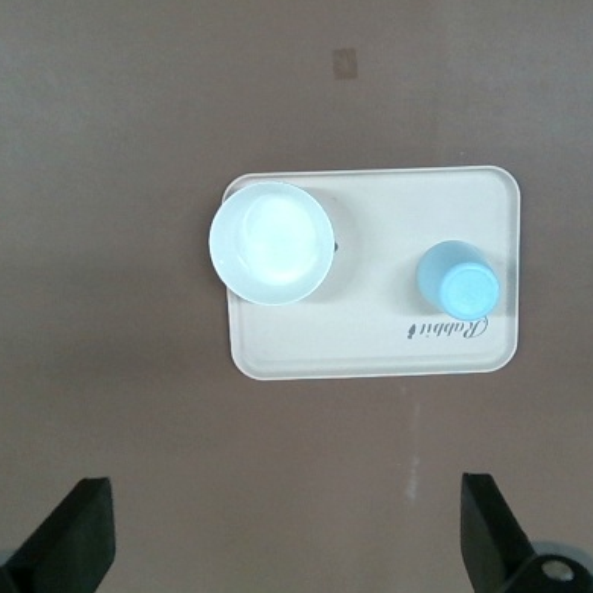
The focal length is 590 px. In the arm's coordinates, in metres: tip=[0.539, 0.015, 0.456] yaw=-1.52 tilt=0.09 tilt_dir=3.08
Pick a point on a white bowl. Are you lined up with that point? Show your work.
White bowl: pixel (272, 244)
Spot straight below the gripper: (321, 249)
Error right in the image ≈ -0.049 m
Error up in the image ≈ 0.004 m
Image right, in the arm's axes = (cos(yaw), sin(yaw)) = (cos(-1.52), sin(-1.52)) = (0.051, -0.999)
Image up, in the arm's axes = (-sin(yaw), cos(yaw)) = (0.999, 0.051)
Move = error right × image right + error up × image up = -0.049 × (0.051, -0.999) + 0.004 × (0.999, 0.051) = (0.001, 0.049) m
Target = tip + move = (0.539, 0.015) + (0.001, 0.049) = (0.540, 0.064) m
Distance to move = √(0.001² + 0.049²) = 0.049 m
Lined up (within 0.02 m)? 0.049 ≥ 0.02, so no
